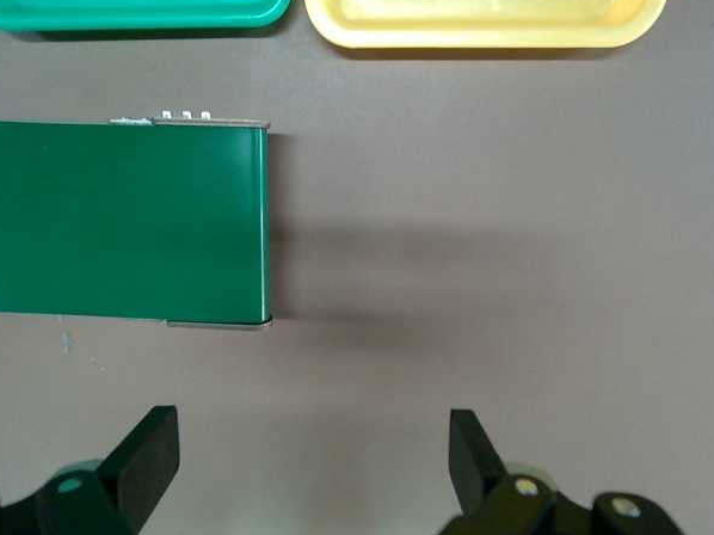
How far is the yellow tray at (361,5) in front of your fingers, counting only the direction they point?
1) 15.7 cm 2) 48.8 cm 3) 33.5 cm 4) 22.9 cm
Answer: 4
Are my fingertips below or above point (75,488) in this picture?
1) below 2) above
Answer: 2
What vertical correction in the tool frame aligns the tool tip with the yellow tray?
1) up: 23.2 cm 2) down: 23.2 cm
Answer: 1
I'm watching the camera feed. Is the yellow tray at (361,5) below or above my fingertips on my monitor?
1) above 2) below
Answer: 1
